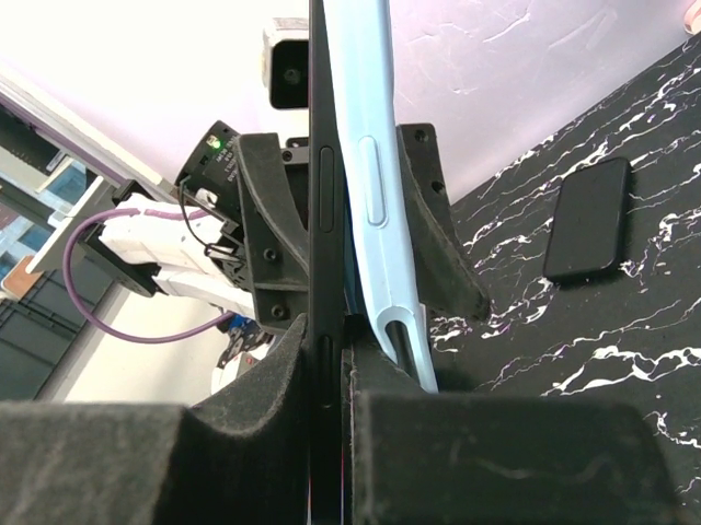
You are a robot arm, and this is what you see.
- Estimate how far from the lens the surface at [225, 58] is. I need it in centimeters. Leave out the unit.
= 64.0
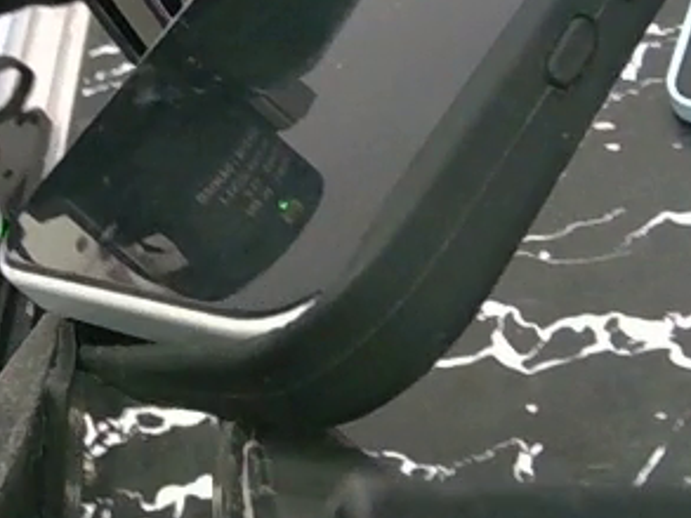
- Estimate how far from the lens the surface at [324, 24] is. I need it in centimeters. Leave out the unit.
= 12.3
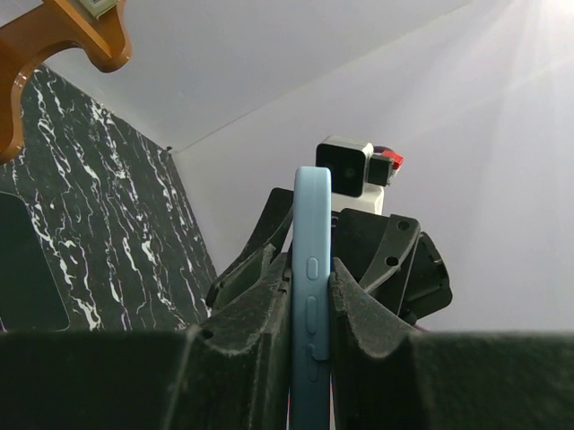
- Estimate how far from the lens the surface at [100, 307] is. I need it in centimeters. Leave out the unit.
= 44.7
